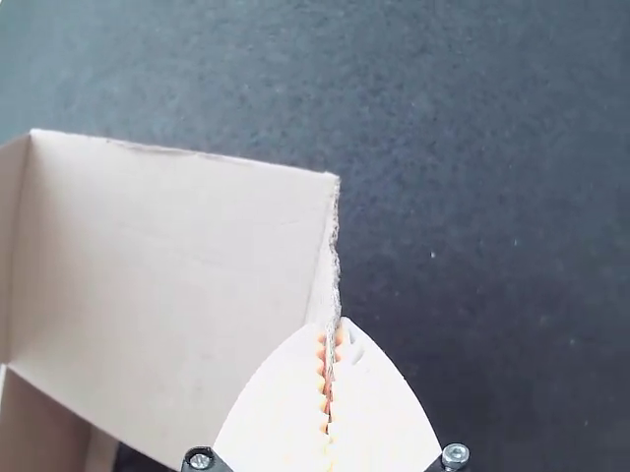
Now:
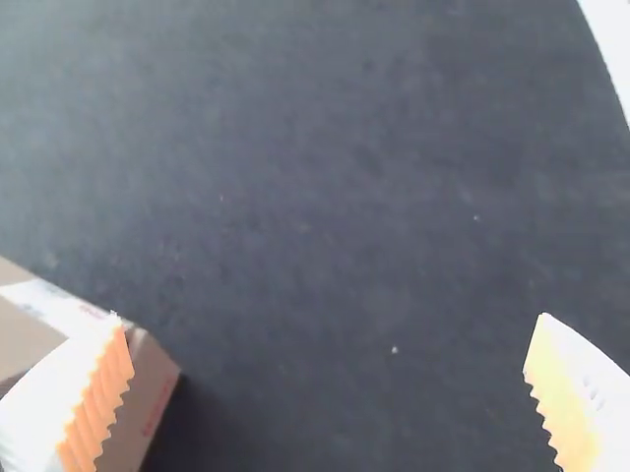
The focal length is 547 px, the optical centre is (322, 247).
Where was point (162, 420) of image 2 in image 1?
out of view
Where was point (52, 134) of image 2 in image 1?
[185, 114]
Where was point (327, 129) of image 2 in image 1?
[584, 153]
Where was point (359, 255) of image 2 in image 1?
[606, 367]
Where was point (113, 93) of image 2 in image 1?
[273, 56]
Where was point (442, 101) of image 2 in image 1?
out of view
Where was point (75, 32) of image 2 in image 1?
out of view
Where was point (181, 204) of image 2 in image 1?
[374, 256]
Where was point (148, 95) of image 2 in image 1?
[324, 64]
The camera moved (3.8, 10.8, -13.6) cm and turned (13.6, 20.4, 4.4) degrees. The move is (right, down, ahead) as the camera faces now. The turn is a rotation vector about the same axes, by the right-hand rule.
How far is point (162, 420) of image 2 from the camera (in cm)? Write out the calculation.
In image 1: out of view, so can't triangulate
Estimated depth: about 33.0 cm
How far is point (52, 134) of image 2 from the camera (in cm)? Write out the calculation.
In image 1: (185, 114)
Lens distortion: too large to triangulate
Estimated depth: about 44.8 cm
